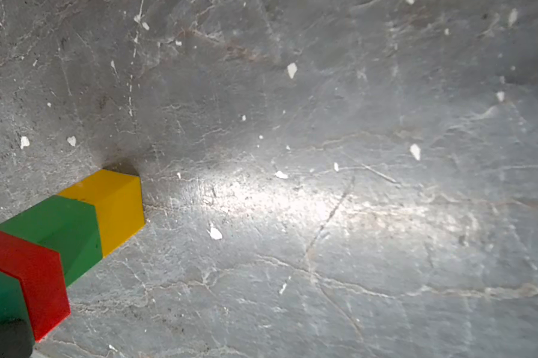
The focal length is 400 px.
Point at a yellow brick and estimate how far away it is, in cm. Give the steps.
Pixel: (111, 191)
Opposite edges: (91, 175), (133, 234)
Apparent size = √((133 − 91)² + (234 − 175)²) = 72 px
Actual size ≈ 4.2 cm
Distance = focal length × actual size ÷ apparent size = 400 × 4.2 ÷ 72 = 23.3 cm
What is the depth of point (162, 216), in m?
0.248
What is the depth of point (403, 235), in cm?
17.6
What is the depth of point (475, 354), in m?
0.177
